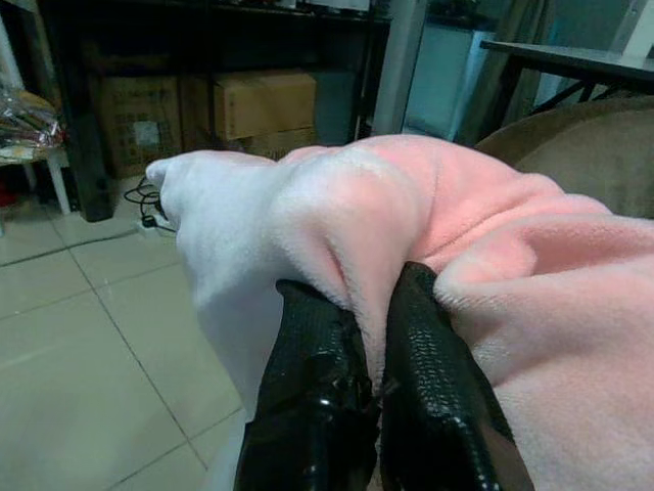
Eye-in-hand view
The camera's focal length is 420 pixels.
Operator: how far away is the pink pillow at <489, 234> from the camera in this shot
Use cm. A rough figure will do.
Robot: Around 10 cm
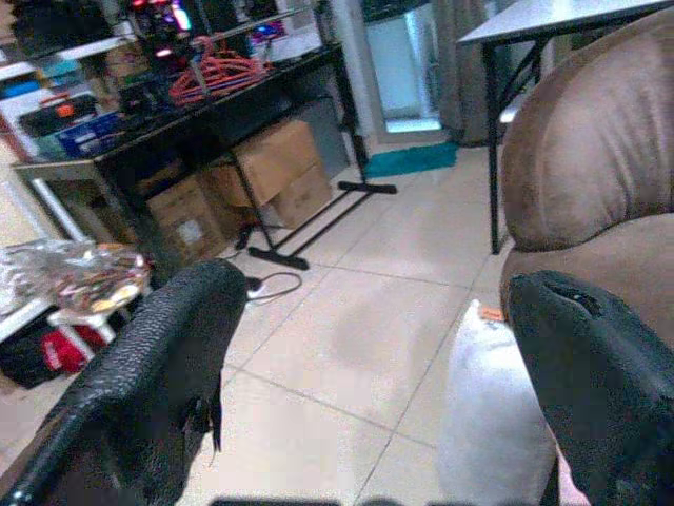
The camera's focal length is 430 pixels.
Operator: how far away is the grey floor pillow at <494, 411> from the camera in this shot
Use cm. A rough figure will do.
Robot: Around 67 cm
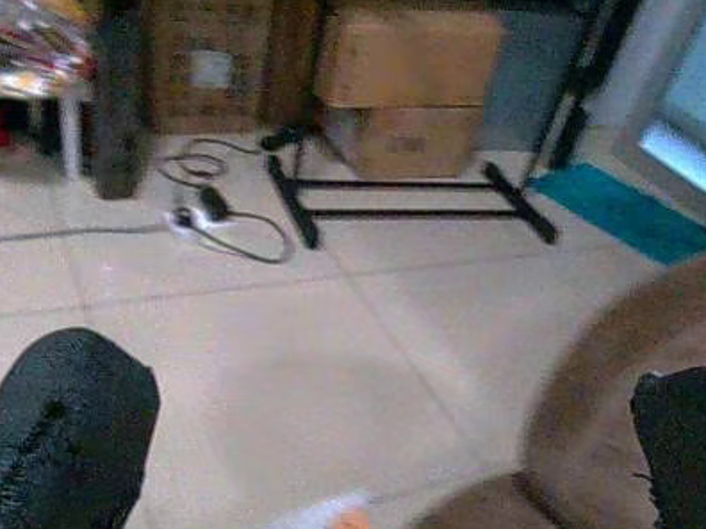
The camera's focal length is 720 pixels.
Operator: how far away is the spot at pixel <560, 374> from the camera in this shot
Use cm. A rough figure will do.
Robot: Around 64 cm
